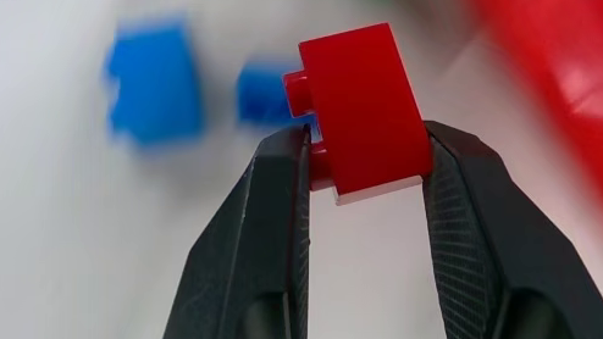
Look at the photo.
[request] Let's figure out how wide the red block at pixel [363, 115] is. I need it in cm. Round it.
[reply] 2
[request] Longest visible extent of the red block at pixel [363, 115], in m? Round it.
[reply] 0.03
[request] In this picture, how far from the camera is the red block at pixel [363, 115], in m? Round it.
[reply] 0.09
